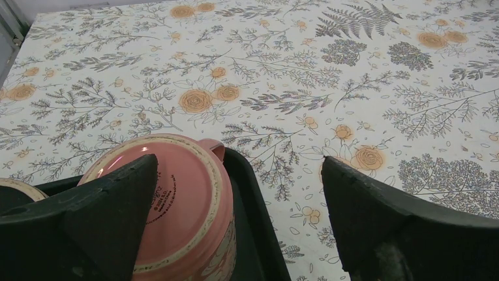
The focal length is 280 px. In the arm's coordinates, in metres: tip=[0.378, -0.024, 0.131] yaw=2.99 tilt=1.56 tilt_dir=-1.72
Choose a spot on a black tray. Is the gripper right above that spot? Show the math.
Black tray: pixel (259, 261)
Spot straight below the gripper: (240, 236)
Gap right in the image: about 0.016 m
Gap up in the image: about -0.020 m
Image right, in the arm's axes = (cos(yaw), sin(yaw)) = (cos(2.99), sin(2.99)) = (-0.989, 0.151)
Image up, in the arm's axes = (-sin(yaw), cos(yaw)) = (-0.151, -0.989)
Move = gap right * image right + gap up * image up = 0.016 * (-0.989, 0.151) + (-0.020) * (-0.151, -0.989) = (-0.013, 0.022) m
Target = tip + move = (0.378, -0.024) + (-0.013, 0.022) = (0.365, -0.002) m
Distance to move = sqrt((-0.013)^2 + 0.022^2) = 0.026 m
Lined up (within 0.02 m)? 0.026 >= 0.02, so no
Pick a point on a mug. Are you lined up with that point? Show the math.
Mug: pixel (187, 249)
Spot straight below the gripper: (240, 236)
Gap right in the image: about -0.023 m
Gap up in the image: about -0.042 m
Image right, in the arm's axes = (cos(yaw), sin(yaw)) = (cos(2.99), sin(2.99)) = (-0.989, 0.151)
Image up, in the arm's axes = (-sin(yaw), cos(yaw)) = (-0.151, -0.989)
Move = gap right * image right + gap up * image up = -0.023 * (-0.989, 0.151) + (-0.042) * (-0.151, -0.989) = (0.029, 0.038) m
Target = tip + move = (0.378, -0.024) + (0.029, 0.038) = (0.407, 0.014) m
Distance to move = sqrt(0.029^2 + 0.038^2) = 0.048 m
Lined up (within 0.02 m)? 0.048 >= 0.02, so no
